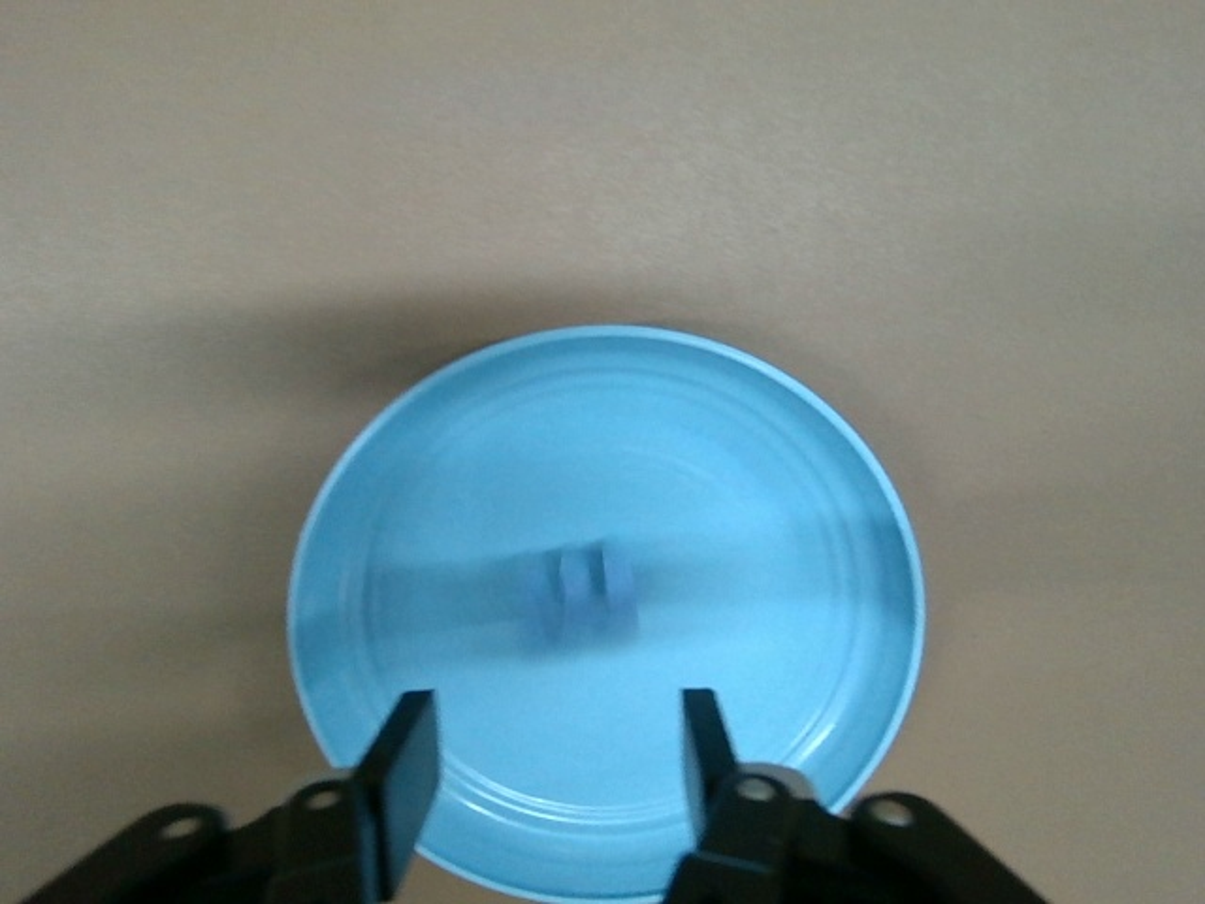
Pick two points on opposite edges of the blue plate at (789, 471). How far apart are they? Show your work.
Actual size ≈ 19.3 cm
Opposite edges: (321, 749), (881, 468)
Size in the image = √((881 − 321)² + (749 − 468)²) = 627 px
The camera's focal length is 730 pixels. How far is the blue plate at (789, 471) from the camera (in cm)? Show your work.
Depth = focal length × actual size ÷ size in the image = 730 × 19.3 ÷ 627 = 22.5 cm
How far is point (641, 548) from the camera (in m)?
0.238
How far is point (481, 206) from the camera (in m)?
0.217
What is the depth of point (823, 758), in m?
0.245
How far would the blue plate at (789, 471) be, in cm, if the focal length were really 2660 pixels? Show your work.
Depth = focal length × actual size ÷ size in the image = 2660 × 19.3 ÷ 627 = 81.9 cm
